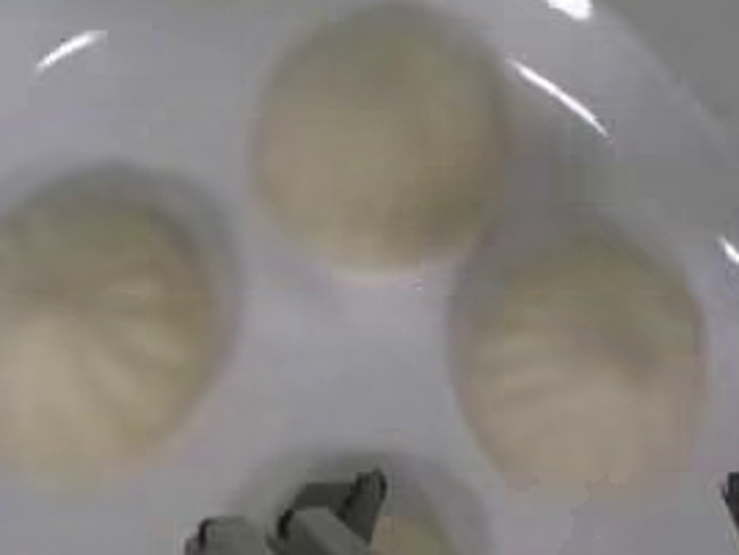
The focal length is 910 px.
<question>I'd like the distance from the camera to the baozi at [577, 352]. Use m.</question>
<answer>Roughly 0.305 meters.</answer>
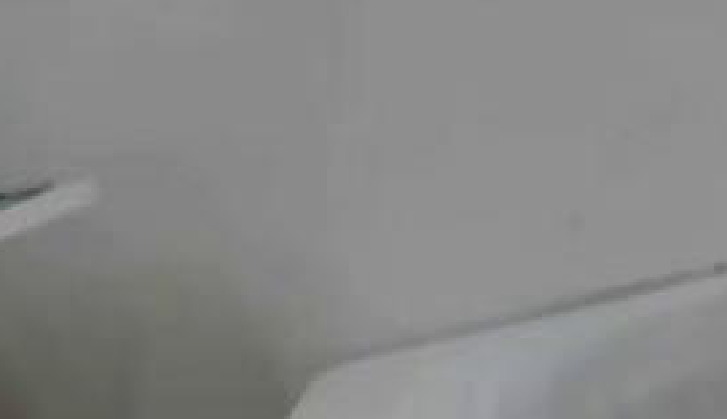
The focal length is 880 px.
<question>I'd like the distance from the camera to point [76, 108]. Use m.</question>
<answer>Roughly 0.788 meters.</answer>
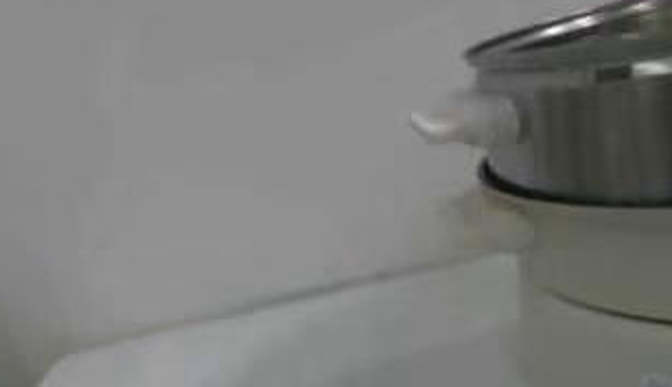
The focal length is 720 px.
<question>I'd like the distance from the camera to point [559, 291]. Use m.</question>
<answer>Roughly 0.383 meters.</answer>
